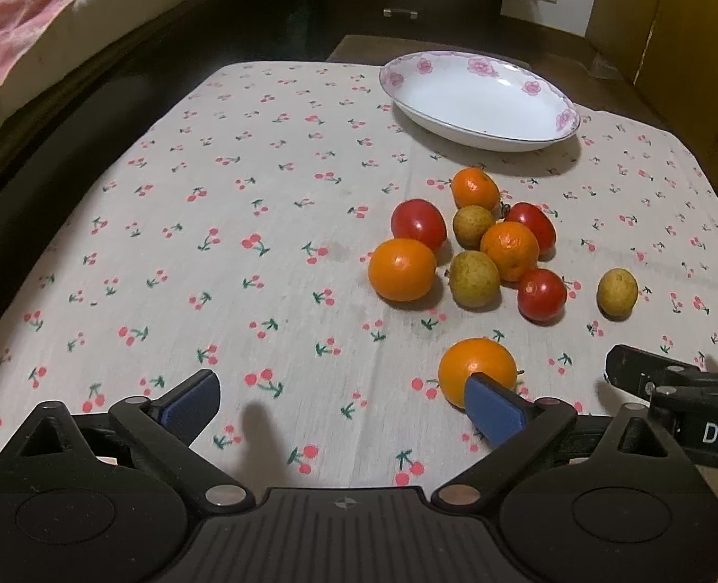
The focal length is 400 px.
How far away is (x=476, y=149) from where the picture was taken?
0.30 metres

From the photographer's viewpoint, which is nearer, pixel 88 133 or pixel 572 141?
pixel 88 133

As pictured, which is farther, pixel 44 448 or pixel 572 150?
pixel 572 150

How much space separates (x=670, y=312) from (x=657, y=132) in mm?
291

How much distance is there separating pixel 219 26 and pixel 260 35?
8.43 inches

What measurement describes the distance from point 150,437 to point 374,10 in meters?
1.15

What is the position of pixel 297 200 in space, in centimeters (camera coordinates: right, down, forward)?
(-4.1, -6.0, 25.6)

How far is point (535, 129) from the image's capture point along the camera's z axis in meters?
0.32

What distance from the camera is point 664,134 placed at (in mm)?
350

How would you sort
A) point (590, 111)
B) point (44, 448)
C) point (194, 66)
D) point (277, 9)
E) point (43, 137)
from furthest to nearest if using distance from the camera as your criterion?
point (277, 9), point (194, 66), point (590, 111), point (43, 137), point (44, 448)

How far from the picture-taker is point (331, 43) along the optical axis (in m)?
0.98

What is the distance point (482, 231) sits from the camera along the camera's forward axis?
22.3 centimetres

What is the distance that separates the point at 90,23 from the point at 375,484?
1.387 ft

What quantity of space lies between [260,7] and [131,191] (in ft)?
2.05

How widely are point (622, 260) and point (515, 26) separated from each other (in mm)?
1377

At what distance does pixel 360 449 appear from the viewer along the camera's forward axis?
6.57 inches

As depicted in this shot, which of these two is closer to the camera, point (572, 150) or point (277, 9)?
point (572, 150)

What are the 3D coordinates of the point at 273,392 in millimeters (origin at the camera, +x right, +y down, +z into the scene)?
(-40, 48, 181)

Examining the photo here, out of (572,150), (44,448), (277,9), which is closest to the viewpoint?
(44,448)

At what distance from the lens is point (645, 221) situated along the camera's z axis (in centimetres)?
26.3

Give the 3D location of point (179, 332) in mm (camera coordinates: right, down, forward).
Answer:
(-96, 22, 195)

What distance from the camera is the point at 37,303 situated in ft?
0.64

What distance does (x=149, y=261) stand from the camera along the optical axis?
222mm
